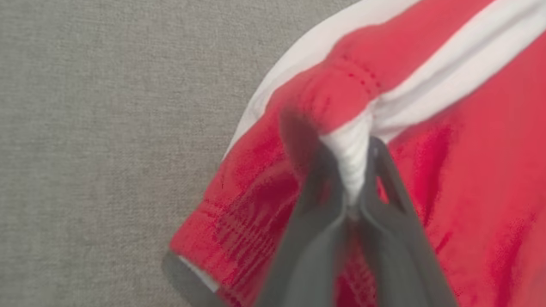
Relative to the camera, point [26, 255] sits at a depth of fifteen centimetres.
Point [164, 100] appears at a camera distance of nineteen centimetres.
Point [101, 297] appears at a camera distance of fifteen centimetres.
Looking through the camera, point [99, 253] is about sixteen centimetres away.
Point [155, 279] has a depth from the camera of sixteen centimetres.
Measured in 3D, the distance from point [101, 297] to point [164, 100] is eight centimetres.
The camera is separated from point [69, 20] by twenty centimetres.
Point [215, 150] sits nineteen centimetres from the camera.
